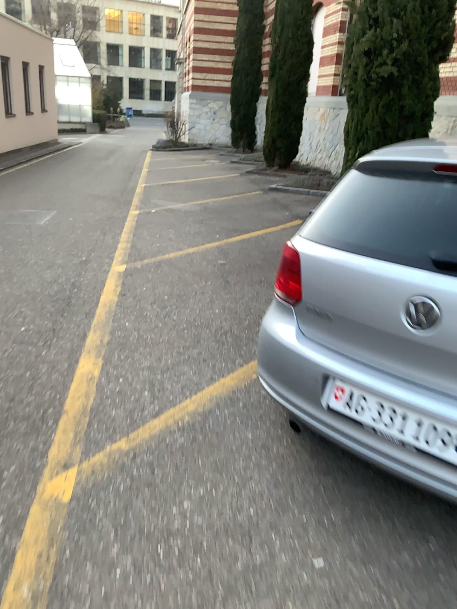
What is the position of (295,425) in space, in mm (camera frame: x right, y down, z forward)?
(344, 652, 2580)

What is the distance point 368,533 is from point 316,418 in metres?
0.47

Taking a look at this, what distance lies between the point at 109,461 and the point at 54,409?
0.55m

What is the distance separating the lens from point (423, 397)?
1.62 meters

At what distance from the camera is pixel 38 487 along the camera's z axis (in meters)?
2.09

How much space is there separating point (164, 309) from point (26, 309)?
1052 millimetres

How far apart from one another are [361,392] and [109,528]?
107cm

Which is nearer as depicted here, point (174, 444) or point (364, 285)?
point (364, 285)

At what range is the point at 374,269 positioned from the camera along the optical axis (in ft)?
5.87

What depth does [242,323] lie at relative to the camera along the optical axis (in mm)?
3787

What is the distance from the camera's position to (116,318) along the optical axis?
381 cm

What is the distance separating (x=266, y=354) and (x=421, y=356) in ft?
2.23

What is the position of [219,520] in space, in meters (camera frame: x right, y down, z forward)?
(-0.03, 0.86, 1.95)

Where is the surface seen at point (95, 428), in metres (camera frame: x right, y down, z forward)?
(-0.65, 0.65, 2.51)

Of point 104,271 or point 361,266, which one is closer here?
point 361,266

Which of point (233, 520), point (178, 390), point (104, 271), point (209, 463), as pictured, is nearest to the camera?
point (233, 520)

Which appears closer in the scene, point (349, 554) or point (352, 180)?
point (349, 554)

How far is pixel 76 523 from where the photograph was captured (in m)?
1.93

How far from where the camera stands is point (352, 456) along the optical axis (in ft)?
7.81

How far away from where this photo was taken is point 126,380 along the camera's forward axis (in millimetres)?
2961

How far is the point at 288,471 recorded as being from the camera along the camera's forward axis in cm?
226

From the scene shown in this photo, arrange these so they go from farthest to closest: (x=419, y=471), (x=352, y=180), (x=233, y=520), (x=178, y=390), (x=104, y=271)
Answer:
(x=104, y=271) → (x=178, y=390) → (x=352, y=180) → (x=233, y=520) → (x=419, y=471)

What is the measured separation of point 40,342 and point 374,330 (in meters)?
2.33
